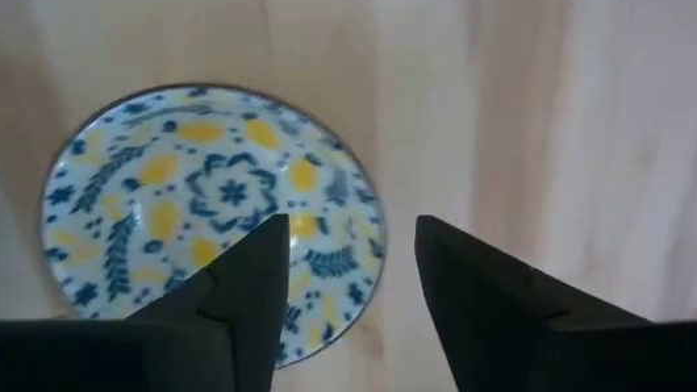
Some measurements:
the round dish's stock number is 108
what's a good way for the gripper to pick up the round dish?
pinch it gently by the rim and keep it level so it doesn't slip or chip.

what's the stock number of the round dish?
it's 108

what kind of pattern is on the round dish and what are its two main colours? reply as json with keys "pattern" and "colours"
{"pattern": "floral", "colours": ["blue", "yellow"]}

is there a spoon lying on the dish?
no, there's no spoon on it

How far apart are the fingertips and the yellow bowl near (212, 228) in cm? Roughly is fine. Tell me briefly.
My estimate: 10 cm.

